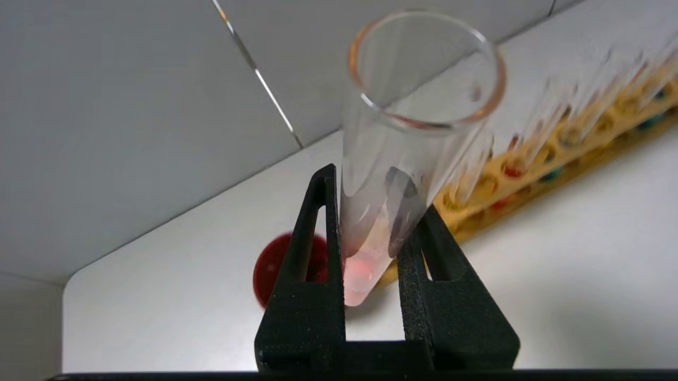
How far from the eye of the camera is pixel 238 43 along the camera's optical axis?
1.063 feet

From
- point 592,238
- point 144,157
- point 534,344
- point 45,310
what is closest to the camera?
point 534,344

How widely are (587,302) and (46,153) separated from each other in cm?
54.1

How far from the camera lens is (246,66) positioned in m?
0.346

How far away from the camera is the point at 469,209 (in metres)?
0.296

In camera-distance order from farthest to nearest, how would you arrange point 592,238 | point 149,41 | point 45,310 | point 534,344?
point 45,310 → point 592,238 → point 534,344 → point 149,41

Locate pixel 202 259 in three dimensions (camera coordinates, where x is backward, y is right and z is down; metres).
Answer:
(-0.444, -0.174, 0.093)

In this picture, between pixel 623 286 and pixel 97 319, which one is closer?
pixel 623 286

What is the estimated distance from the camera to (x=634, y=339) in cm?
29.7

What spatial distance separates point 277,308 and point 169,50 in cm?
30.5

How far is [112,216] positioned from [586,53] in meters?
0.645

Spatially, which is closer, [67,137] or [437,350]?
[437,350]

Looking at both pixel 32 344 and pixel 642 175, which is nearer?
pixel 642 175

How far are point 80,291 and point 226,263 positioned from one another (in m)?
0.227

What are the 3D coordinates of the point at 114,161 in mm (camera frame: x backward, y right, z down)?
(-372, -243, -29)

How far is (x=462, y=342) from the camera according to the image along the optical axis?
2.62 inches

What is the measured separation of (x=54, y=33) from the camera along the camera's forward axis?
26.0 cm

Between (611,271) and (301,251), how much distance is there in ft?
1.193

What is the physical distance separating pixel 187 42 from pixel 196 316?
30.7 centimetres

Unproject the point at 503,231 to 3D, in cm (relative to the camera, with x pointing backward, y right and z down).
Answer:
(-36.3, 18.0, 4.7)

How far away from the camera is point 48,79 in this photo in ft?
0.932

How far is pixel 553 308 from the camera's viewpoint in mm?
322

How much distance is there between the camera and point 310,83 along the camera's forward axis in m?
0.395
